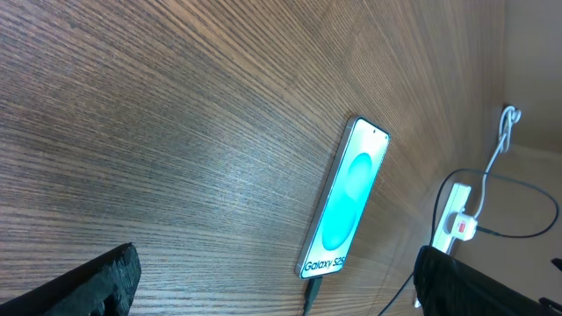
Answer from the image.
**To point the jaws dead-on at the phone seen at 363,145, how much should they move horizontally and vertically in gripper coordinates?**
right: 7.2 centimetres / down: 2.6 centimetres

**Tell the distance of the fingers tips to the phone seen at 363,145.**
17.5 centimetres

